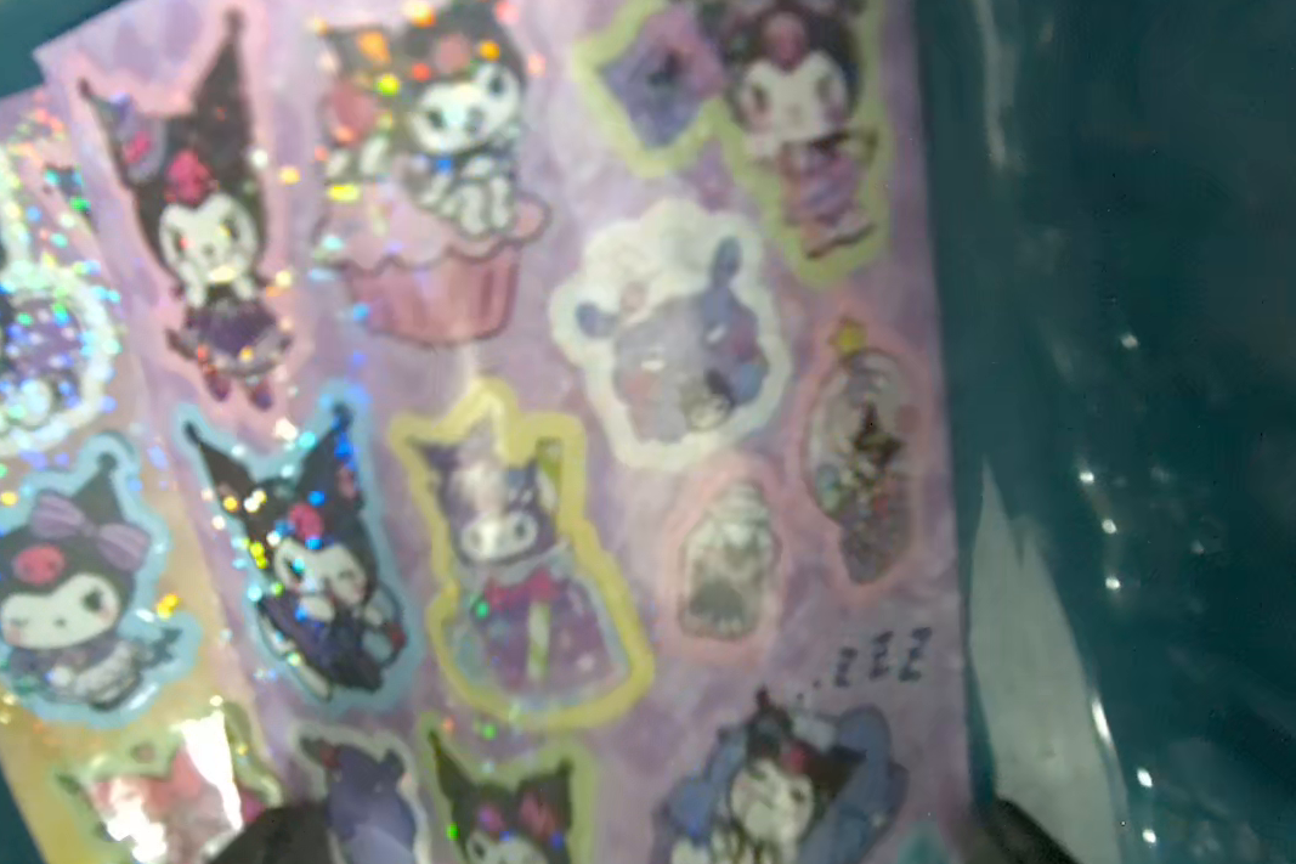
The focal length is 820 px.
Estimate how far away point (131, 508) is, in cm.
8.0
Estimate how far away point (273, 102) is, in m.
0.065
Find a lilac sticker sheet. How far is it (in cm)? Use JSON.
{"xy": [498, 153], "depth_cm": 6.3}
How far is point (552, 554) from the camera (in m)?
0.072
